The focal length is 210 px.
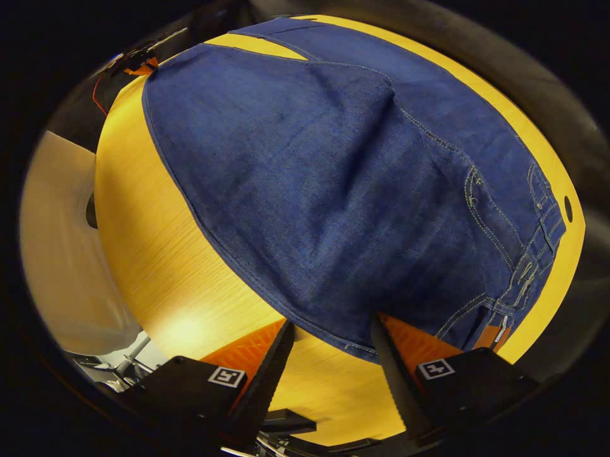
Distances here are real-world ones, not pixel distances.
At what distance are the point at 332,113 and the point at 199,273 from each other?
0.552ft

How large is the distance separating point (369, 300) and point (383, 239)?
47 mm

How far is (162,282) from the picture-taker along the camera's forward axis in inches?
5.55

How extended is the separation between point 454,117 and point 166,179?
0.895ft

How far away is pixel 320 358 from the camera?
0.407ft

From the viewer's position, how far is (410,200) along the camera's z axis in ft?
0.409

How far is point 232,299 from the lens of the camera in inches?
5.32

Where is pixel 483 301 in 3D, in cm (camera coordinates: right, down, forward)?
(14.3, 6.8, 10.9)

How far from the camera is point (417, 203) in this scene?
0.124 metres

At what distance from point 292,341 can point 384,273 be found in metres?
0.084

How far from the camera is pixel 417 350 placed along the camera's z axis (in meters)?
0.073

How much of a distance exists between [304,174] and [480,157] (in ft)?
0.518

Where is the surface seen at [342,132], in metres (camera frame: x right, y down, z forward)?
(0.025, -0.077, 0.129)

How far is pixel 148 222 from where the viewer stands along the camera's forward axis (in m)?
0.144

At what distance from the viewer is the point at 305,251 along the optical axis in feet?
0.417

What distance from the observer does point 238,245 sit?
13.1 cm

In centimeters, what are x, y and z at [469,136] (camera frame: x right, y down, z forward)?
(14.7, -9.9, 12.5)

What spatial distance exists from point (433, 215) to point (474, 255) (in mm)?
52
